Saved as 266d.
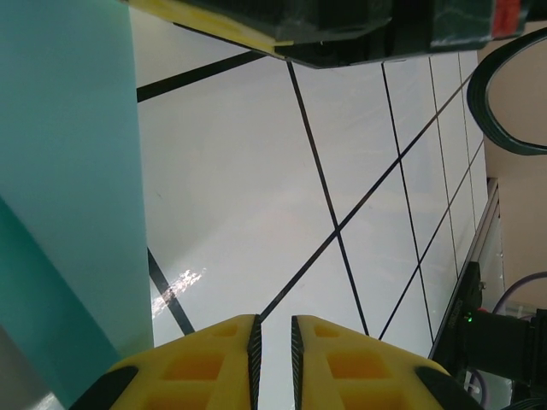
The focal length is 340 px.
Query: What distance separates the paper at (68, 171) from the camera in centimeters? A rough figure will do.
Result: 9
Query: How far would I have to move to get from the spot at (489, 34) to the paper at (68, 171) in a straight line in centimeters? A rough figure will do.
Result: 10
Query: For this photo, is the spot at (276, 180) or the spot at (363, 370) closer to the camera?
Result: spot at (363, 370)
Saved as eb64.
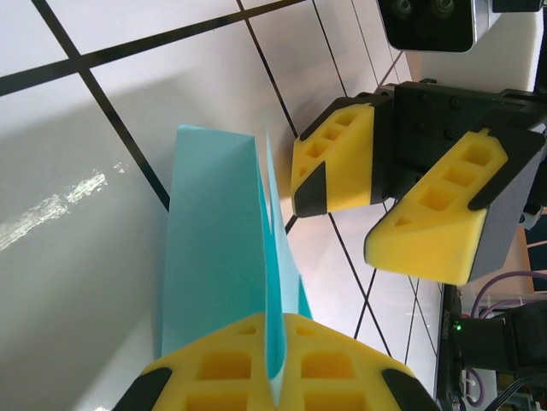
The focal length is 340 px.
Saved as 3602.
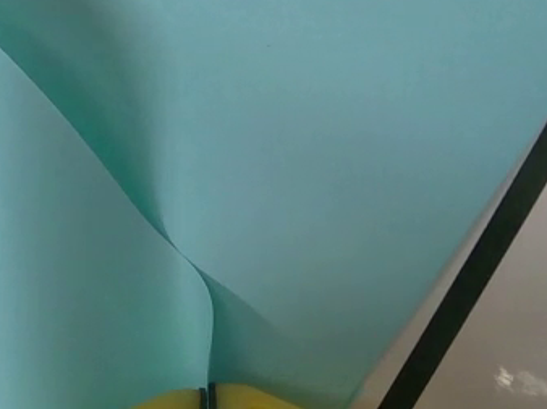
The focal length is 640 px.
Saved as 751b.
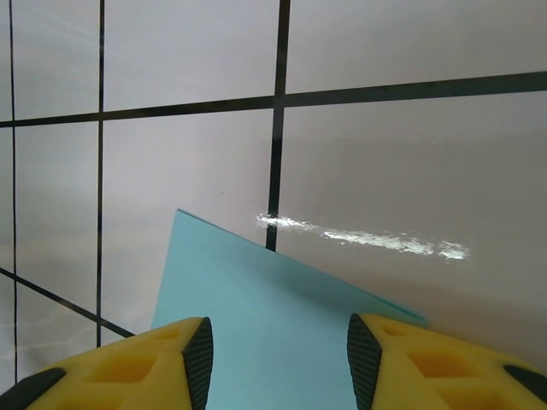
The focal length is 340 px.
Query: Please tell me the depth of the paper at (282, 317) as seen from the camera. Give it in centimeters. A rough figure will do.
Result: 11
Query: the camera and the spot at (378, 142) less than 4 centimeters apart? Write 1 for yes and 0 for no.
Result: 0
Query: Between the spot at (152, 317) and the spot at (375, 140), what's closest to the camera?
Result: spot at (375, 140)
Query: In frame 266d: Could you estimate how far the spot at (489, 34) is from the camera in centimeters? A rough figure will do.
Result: 5
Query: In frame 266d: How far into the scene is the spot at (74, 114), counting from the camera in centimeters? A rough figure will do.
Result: 9
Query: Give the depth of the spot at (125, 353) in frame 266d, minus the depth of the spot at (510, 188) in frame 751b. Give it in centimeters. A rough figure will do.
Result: 3
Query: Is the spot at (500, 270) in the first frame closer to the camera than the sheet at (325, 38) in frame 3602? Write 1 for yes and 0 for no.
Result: 0
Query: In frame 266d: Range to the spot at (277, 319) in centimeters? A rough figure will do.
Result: 16
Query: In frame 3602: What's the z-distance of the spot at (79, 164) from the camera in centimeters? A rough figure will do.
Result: 10
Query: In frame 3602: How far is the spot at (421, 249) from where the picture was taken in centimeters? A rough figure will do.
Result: 9
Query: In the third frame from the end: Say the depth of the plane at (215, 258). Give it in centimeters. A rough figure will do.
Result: 11
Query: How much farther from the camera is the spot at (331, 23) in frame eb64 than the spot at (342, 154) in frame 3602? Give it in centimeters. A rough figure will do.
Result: 17
